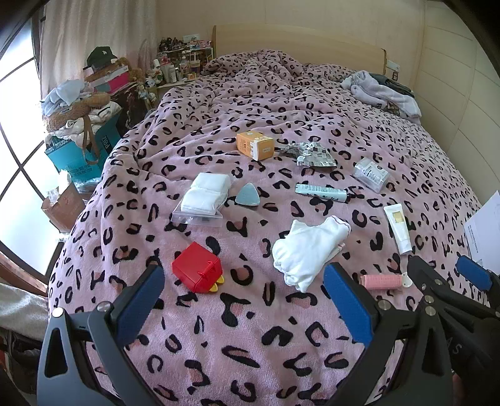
Perspective aside, which is smaller, the blue triangular sponge or the foil packet? blue triangular sponge
Which direction, right or left, gets the white cloth at pixel (308, 253) over to the red box at pixel (196, 270)? left
Benchmarked against the orange box at pixel (255, 145), is the red box at pixel (196, 270) farther or closer from the viewer's standpoint? closer
With respect to the image's vertical axis, is the white cloth at pixel (308, 253) displaced down or up from the orange box at pixel (255, 145)? down
in this photo, which way does the red box at pixel (196, 270) have to slide to end up at the foil packet: right or left? right
Along the camera's axes, how far is it from the blue triangular sponge at pixel (248, 195) to the orange box at pixel (255, 145) in each of left/right, up/down and forward/back? Measure in mm. Use signs: + is right and up and forward. [15, 111, 55]
The white cloth at pixel (308, 253) stays put while the orange box at pixel (255, 145) is moved to it. Is that move closer to the camera or farther from the camera? closer
Thinking about the foil packet, would the red box at pixel (196, 270) need to go farther away from the camera or closer to the camera to end up in the same spot? farther
